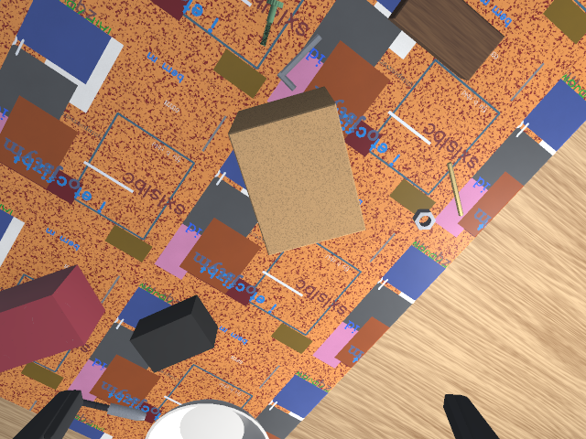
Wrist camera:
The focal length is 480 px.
**Give the lateral move that would center the gripper on the block at [449, 32].**
right 11.6 cm

**Check: the surface at [73, 252] lies to the left of the end effector?**
yes

**How far ahead of the fingertips, along the gripper's axis, is the hex key at [297, 60]?**
27.3 cm

**Calculate the end-effector-frame translation, excluding approach, that aligns the gripper with the surface at [338, 93].**
right 4.0 cm; up 5.4 cm

**Gripper-to-hex key at [297, 60] alignment offset, please.**
right 0.8 cm; up 7.9 cm

